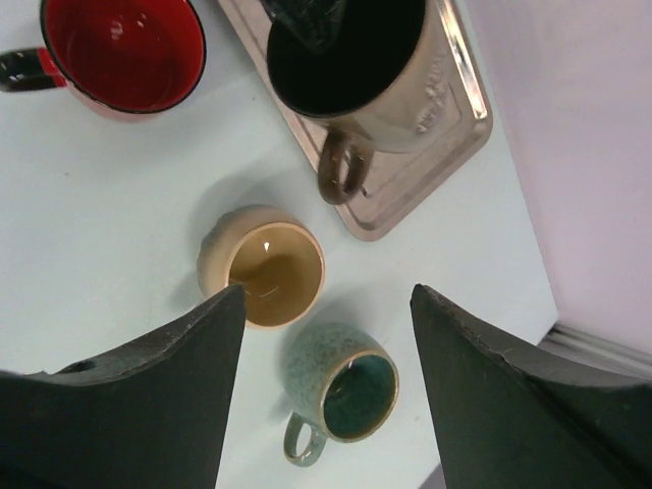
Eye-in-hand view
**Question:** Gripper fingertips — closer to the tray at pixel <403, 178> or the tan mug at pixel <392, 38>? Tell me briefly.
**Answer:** Closest is the tan mug.

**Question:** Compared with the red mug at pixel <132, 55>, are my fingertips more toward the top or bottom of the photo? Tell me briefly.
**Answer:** The fingertips are nearer the bottom of the photo than the red mug at pixel <132, 55>.

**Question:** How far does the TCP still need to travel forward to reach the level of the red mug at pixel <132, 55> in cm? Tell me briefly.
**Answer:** Roughly 21.9 cm ahead of the tips.

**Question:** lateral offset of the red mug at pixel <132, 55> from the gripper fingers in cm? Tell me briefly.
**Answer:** It's 14.8 cm left.

